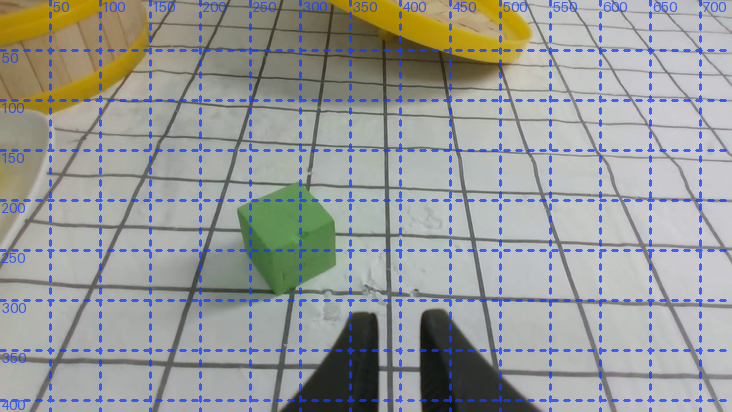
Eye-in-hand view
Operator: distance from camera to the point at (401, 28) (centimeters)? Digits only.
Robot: 34.0
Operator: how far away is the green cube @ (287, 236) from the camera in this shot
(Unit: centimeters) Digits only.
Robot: 23.4
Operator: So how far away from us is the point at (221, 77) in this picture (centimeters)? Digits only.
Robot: 39.5
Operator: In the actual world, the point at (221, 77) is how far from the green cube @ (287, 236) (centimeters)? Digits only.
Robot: 21.1
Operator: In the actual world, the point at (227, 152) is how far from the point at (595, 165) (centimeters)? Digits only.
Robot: 23.9
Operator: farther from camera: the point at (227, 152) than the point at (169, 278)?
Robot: Yep
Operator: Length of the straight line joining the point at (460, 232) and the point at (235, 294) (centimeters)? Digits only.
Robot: 12.5
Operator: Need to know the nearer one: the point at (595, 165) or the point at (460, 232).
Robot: point at (460, 232)
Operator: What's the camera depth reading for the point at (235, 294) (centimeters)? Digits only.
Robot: 25.3
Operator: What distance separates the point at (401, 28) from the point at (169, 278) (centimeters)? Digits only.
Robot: 21.1
